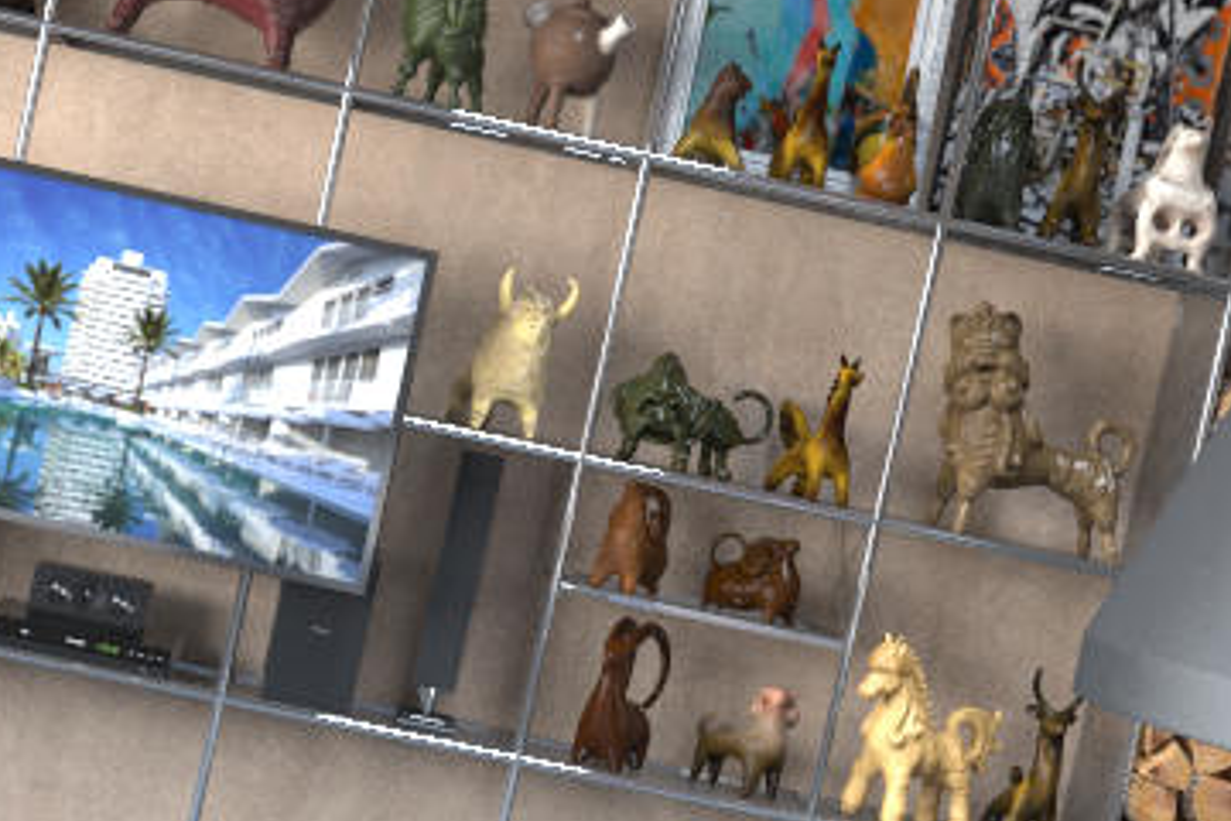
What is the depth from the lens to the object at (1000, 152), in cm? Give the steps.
Edges: (1015, 91), (987, 226)
Real size across the line of sight ≈ 26.2 cm
Size in pixels = √((1015 − 987)² + (226 − 91)²) = 138 px
Focal length ≈ 3030 px
Distance from the camera = focal length × real size ÷ size in pixels = 3030 × 26.2 ÷ 138 = 575.3 cm
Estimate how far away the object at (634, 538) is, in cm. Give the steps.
Edges: (655, 486), (620, 591)
Real size across the line of sight ≈ 21.0 cm
Size in pixels = √((655 − 620)² + (591 − 486)²) = 111 px
Distance from the camera = focal length × real size ÷ size in pixels = 3030 × 21.0 ÷ 111 = 573.2 cm
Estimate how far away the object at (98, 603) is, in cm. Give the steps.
Edges: (31, 587), (150, 610)
Real size across the line of sight ≈ 23.1 cm
Size in pixels = √((150 − 31)² + (610 − 587)²) = 121 px
Distance from the camera = focal length × real size ÷ size in pixels = 3030 × 23.1 ÷ 121 = 578.5 cm
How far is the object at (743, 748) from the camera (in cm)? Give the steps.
Edges: (764, 687), (764, 796)
Real size across the line of sight ≈ 20.8 cm
Size in pixels = 796 − 687 = 109 px
Distance from the camera = focal length × real size ÷ size in pixels = 3030 × 20.8 ÷ 109 = 578.2 cm
